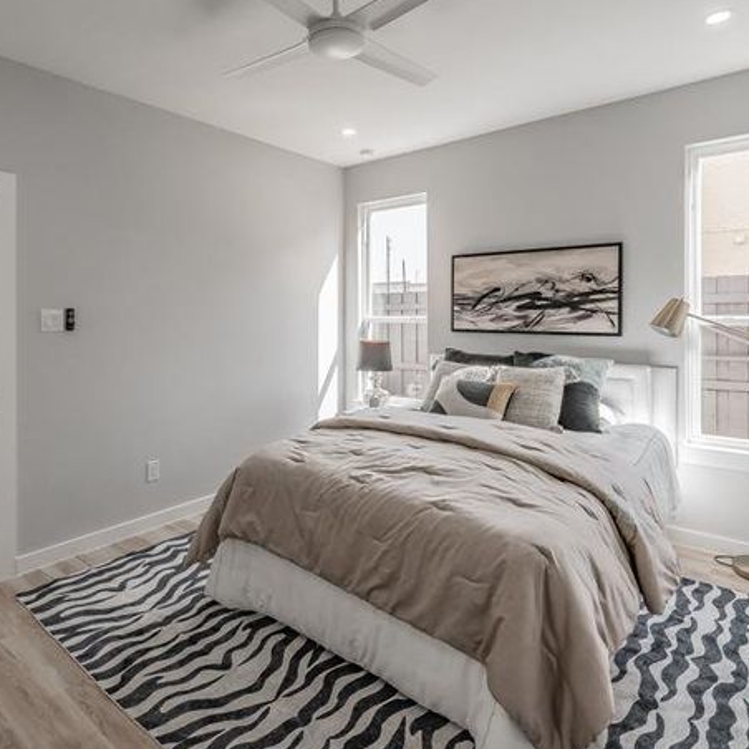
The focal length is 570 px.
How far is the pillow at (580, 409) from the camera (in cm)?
321.9
